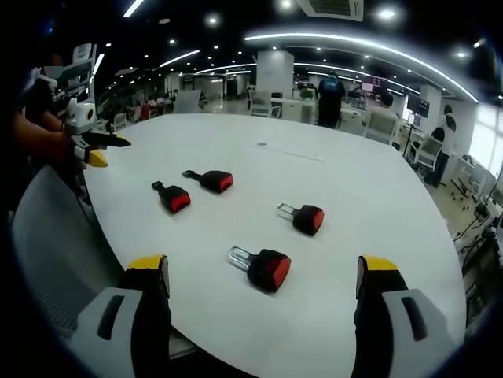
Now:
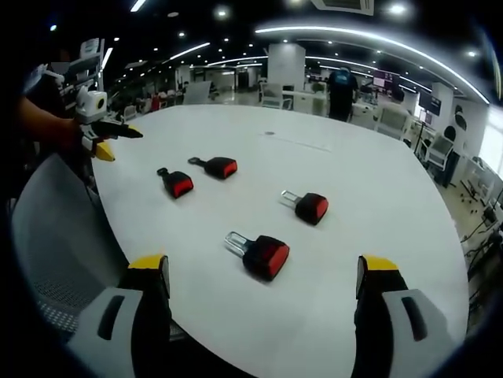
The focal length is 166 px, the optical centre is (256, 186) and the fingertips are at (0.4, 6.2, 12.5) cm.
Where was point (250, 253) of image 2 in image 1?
[254, 266]
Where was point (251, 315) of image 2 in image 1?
[258, 325]
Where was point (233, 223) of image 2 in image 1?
[233, 236]
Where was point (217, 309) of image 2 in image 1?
[225, 321]
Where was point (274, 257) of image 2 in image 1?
[278, 270]
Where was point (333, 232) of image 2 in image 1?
[330, 241]
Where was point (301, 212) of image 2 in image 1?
[298, 223]
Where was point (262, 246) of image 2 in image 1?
[265, 260]
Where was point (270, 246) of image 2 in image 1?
[273, 259]
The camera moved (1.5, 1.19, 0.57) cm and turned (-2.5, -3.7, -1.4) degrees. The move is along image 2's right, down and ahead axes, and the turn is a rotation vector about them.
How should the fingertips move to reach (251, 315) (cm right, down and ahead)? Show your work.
Match in image 1: (258, 325)
Lens distortion: too large to triangulate
Depth ≈ 14.9 cm
Right of the camera ≈ -0.6 cm
Down from the camera ≈ 14.8 cm
Offset = (right, down, depth) - fingertips = (-0.6, 14.8, 14.9) - (0.4, 6.2, 12.5) = (-1.0, 8.6, 2.4) cm
Would closing now pinch that exact spot? no
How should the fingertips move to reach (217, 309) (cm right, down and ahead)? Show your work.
Match in image 1: (225, 321)
Lens distortion: significant, but it mostly cancels in the depth
With the camera's turn undone = (225, 321) rotated by (2.5, 3.7, 1.4) degrees = (234, 307)
Disparity in x = 234 - 217 = 17 px
Pixels from centre = 234 - 256 = -22 px
Depth = (focal length * move right - pixels from centre * move ahead) / disparity = (166 * 1.5 - (-22) * 0.57) / 17 = (249 - (-12.54)) / 17 = 261.54 / 17 = 15.4 cm
Right of the camera ≈ -4.7 cm
Down from the camera ≈ 14.6 cm
Offset = (right, down, depth) - fingertips = (-4.7, 14.6, 15.4) - (0.4, 6.2, 12.5) = (-5.1, 8.4, 2.9) cm
Would closing now pinch that exact spot? no
